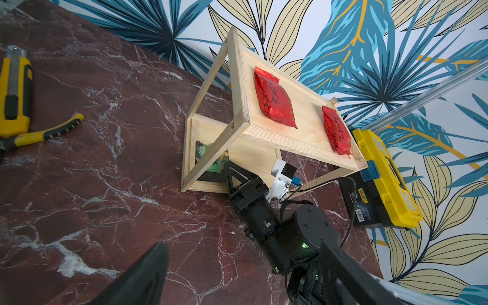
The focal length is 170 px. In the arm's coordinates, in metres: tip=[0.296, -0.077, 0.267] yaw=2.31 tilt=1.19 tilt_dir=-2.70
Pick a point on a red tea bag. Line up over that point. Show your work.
Red tea bag: pixel (275, 104)
Where the gripper would land: (146, 270)
Error right in the image: about 0.068 m
Error up in the image: about 0.177 m
Image right, in the arm's axes = (cos(yaw), sin(yaw)) = (cos(2.31), sin(2.31)) = (-0.674, 0.739)
Image up, in the arm's axes = (-sin(yaw), cos(yaw)) = (-0.739, -0.674)
Move = error right * image right + error up * image up = 0.068 * (-0.674, 0.739) + 0.177 * (-0.739, -0.674) = (-0.177, -0.069) m
Target = tip + move = (0.296, -0.077) + (-0.177, -0.069) = (0.119, -0.146) m
Distance to move = sqrt((-0.177)^2 + (-0.069)^2) = 0.190 m
Already lined up (within 0.02 m)? 0.190 >= 0.02, so no
